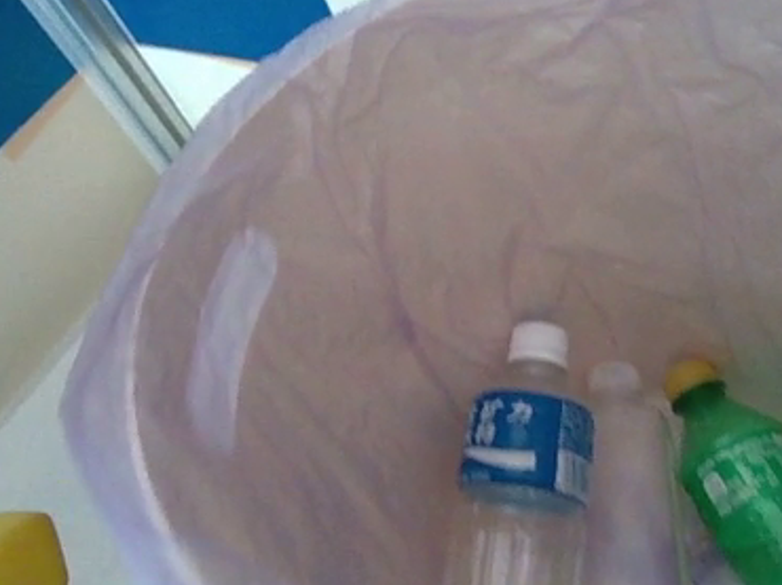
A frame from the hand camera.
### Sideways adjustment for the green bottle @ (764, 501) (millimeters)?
It's 151 millimeters right.

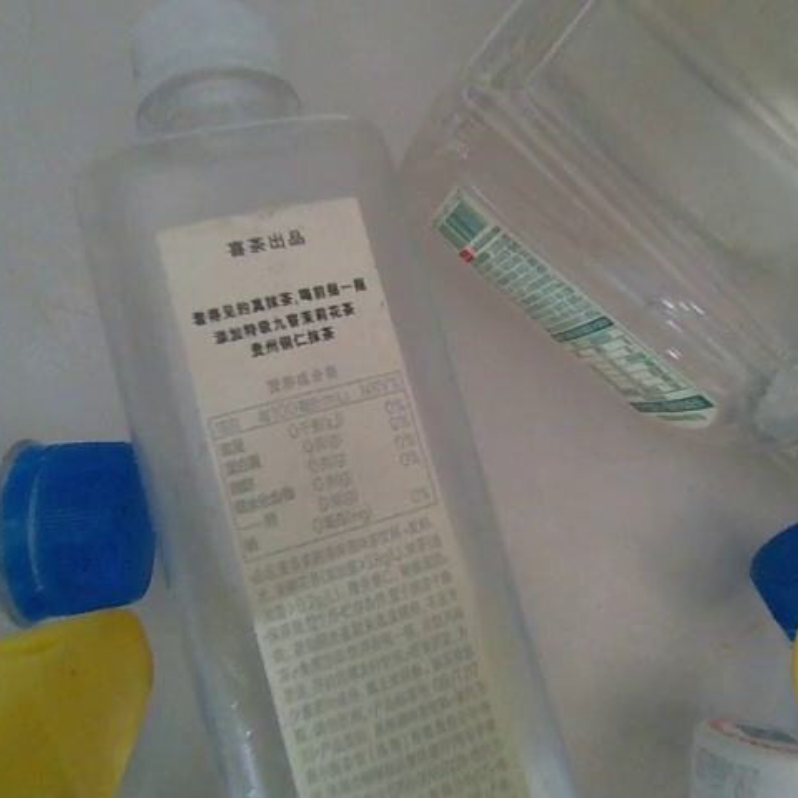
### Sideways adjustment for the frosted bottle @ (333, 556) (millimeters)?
It's 21 millimeters left.

